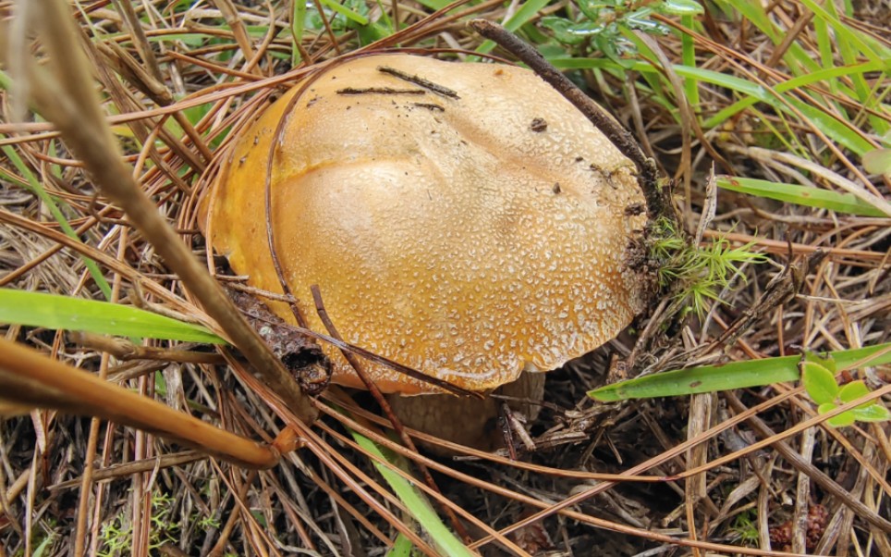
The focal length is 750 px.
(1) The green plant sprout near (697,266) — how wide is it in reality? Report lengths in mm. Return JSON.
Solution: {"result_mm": 23}
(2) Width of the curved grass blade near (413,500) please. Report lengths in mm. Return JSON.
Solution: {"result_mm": 4}
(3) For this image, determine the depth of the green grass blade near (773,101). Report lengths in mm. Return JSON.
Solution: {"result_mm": 216}
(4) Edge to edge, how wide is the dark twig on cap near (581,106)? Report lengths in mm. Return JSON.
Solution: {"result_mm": 4}
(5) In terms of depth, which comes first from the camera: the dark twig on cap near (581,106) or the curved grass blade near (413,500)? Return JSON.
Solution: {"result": "curved grass blade"}
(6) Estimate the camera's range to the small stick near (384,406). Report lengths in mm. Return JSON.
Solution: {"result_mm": 164}
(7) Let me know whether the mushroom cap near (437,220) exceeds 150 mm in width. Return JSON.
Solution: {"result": false}
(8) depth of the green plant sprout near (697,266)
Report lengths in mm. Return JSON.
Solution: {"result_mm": 172}
